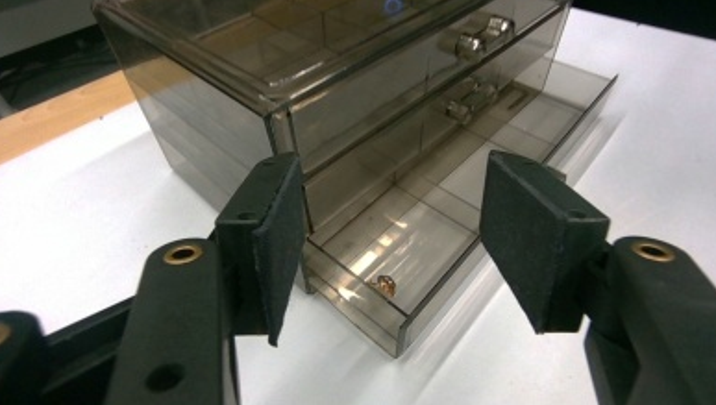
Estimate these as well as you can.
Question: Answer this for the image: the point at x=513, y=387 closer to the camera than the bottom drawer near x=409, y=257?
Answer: Yes

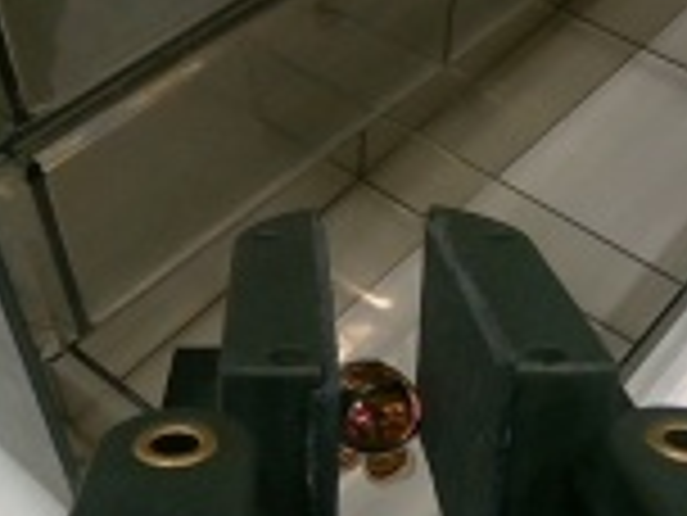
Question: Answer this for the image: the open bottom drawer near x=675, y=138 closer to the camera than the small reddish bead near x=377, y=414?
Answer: No

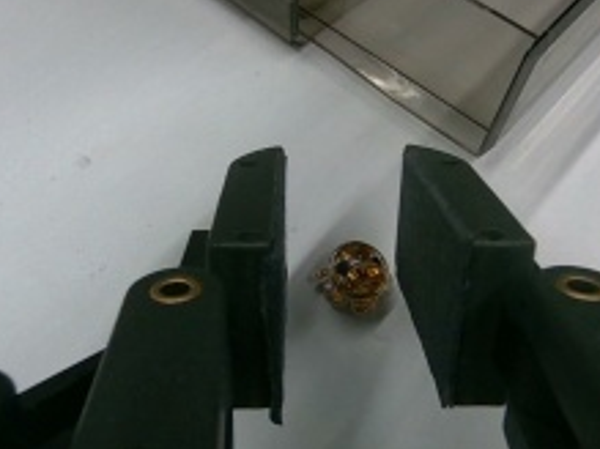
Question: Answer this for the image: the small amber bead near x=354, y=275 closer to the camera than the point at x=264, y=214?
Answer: No

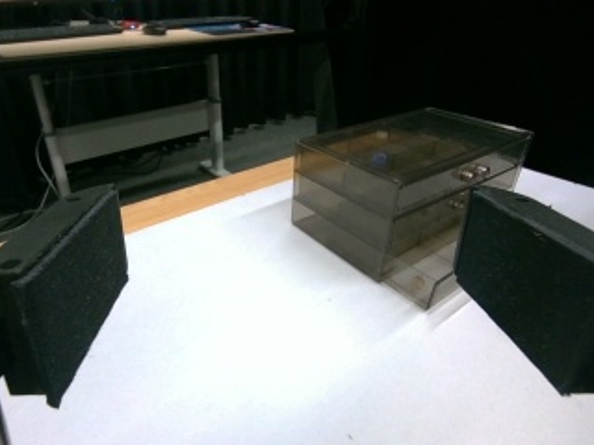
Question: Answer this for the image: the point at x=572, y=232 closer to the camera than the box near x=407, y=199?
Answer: Yes

